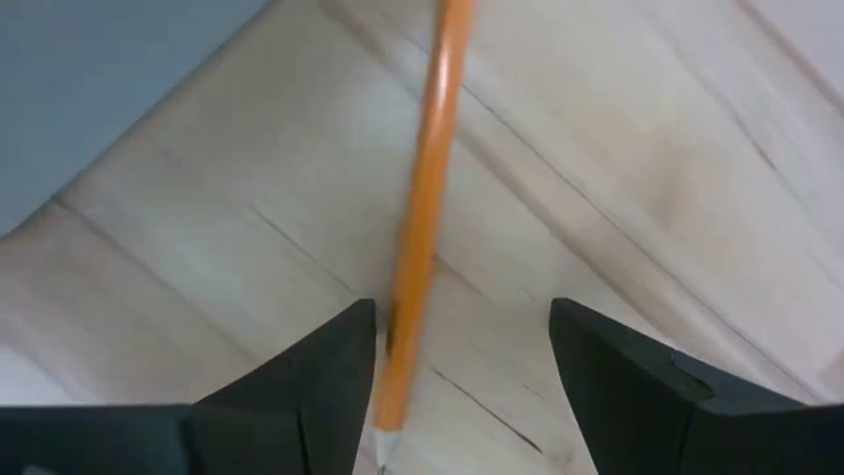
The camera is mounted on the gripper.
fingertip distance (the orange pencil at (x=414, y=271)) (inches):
0.7
